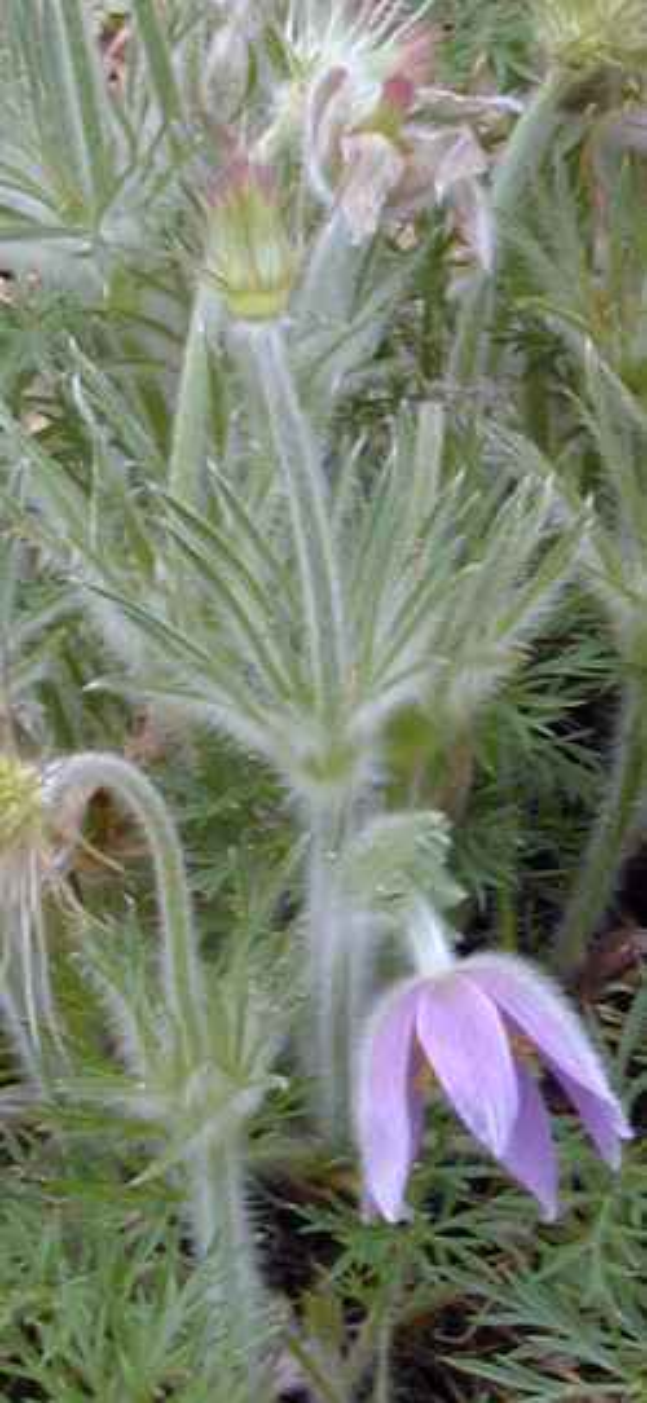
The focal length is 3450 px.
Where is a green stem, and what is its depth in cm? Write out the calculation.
Pixel: (192, 1034)
Edges: (120, 759), (260, 1396)
Apparent size = √((260 - 120)² + (1396 - 759)²) = 652 px
Real size ≈ 11.9 cm
Distance from the camera = focal length · real size / apparent size = 3450 · 11.9 / 652 = 63.0 cm
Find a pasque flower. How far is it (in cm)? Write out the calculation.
Pixel: (477, 1075)
Edges: (358, 1091), (599, 1060)
Apparent size = √((599 - 358)² + (1091 - 1060)²) = 243 px
Real size ≈ 4.0 cm
Distance from the camera = focal length · real size / apparent size = 3450 · 4.0 / 243 = 56.8 cm
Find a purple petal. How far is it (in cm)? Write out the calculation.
Pixel: (389, 1101)
Edges: (384, 1215), (399, 987)
Apparent size = √((399 - 384)² + (1215 - 987)²) = 228 px
Real size ≈ 3.8 cm
Distance from the camera = focal length · real size / apparent size = 3450 · 3.8 / 228 = 57.5 cm
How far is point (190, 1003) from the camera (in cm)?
61.8
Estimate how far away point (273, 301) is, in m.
0.57
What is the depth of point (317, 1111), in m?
0.69
